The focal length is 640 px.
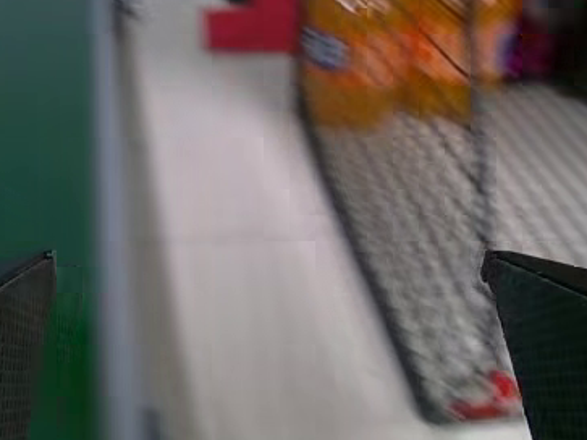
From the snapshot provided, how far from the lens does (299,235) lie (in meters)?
0.340

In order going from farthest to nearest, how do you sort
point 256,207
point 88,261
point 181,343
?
point 256,207
point 181,343
point 88,261

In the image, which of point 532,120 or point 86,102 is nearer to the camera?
point 86,102

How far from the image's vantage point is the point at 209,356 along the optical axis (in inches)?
10.74

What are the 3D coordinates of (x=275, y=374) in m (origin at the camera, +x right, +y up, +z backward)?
(-0.008, -0.064, -0.268)

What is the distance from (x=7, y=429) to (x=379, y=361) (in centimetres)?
21.5

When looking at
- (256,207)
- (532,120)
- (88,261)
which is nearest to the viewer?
(88,261)

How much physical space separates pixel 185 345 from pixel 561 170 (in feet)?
0.818

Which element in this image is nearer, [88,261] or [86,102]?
[88,261]

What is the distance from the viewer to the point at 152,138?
0.406m

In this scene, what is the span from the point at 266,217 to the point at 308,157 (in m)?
0.063

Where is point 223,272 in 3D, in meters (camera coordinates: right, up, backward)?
(-0.035, -0.026, -0.315)

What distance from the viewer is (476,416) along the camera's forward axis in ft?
0.848

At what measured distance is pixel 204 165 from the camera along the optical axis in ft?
1.265

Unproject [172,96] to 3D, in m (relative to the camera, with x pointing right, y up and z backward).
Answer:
(-0.087, 0.088, -0.449)

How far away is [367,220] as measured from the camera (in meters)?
0.351

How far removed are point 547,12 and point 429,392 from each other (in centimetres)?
29.6

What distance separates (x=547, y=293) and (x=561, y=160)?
341 millimetres

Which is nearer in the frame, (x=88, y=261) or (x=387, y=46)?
(x=88, y=261)

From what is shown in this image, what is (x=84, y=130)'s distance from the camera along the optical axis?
0.280m

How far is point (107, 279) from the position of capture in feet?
0.676

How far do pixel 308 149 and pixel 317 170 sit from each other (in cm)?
2.3

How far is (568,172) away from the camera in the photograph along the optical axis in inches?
15.50
